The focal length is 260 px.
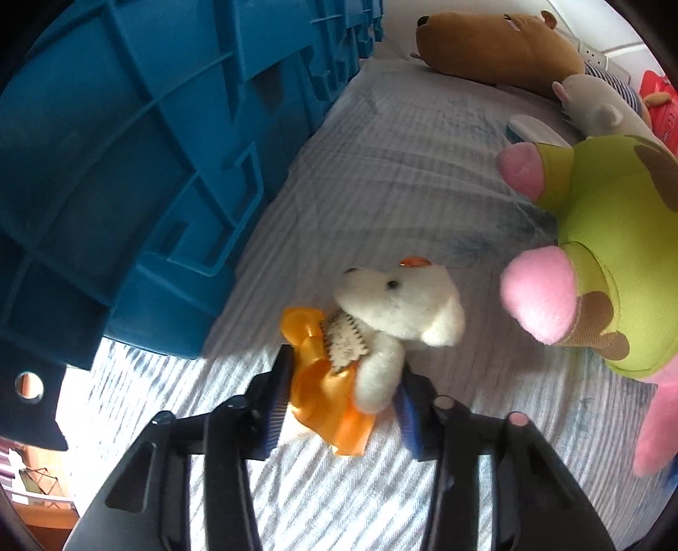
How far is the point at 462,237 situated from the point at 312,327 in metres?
0.116

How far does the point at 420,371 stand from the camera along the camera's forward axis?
12.6 centimetres

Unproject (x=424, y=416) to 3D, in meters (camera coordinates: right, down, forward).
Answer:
(0.027, 0.041, 0.071)

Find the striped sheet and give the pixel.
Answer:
(382, 170)

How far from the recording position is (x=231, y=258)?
0.163m

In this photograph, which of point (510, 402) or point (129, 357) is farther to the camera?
point (129, 357)

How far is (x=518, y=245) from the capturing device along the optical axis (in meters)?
0.148

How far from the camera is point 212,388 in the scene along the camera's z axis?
0.453ft

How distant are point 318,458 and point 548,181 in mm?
192

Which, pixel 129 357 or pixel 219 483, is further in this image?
pixel 129 357

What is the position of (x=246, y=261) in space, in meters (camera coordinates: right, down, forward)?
(-0.066, -0.017, 0.177)

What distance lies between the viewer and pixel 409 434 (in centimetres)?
7.2

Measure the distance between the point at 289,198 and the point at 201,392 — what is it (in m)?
0.157

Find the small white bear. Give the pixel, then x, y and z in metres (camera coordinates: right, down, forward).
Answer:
(394, 314), at (0.021, 0.010, 0.095)

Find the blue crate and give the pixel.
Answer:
(127, 170)

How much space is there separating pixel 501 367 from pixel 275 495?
0.467ft

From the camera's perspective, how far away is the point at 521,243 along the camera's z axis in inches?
5.84

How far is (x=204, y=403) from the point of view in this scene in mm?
134

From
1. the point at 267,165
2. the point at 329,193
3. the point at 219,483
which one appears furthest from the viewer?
the point at 329,193

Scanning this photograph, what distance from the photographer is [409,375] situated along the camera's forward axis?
0.093 meters
